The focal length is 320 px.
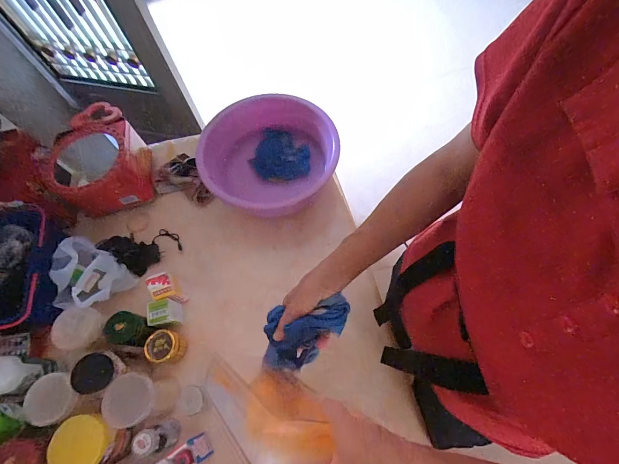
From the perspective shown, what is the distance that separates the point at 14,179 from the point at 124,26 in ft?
1.662

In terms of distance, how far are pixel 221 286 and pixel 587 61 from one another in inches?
26.94

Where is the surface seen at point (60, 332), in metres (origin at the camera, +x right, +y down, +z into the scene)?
(-0.460, 0.187, 0.581)

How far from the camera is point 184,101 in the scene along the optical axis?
1.153 metres

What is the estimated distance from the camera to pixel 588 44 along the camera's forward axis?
19.2cm

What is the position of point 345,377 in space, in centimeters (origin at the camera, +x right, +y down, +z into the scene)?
(7.6, 30.5, 65.9)

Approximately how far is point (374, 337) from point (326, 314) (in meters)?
0.286

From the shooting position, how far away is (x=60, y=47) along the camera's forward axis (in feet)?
3.176

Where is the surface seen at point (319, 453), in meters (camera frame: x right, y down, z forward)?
(0.009, 0.197, 0.280)

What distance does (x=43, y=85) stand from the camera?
43.76 inches

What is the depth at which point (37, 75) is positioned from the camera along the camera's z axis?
1076mm

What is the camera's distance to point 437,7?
2.498ft

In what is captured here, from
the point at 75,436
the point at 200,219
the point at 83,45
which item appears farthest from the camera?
the point at 83,45

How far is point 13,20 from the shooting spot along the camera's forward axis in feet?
2.957

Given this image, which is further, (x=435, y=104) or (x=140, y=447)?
(x=435, y=104)

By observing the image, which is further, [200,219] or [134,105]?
[134,105]

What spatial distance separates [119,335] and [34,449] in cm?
20.2

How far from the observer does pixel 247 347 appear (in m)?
0.704

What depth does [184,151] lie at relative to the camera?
0.909m

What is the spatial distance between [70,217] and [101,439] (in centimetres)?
48.4

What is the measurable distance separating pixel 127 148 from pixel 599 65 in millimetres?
846

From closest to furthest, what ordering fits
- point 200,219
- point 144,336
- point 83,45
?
point 144,336, point 200,219, point 83,45

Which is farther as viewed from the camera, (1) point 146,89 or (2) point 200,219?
(1) point 146,89
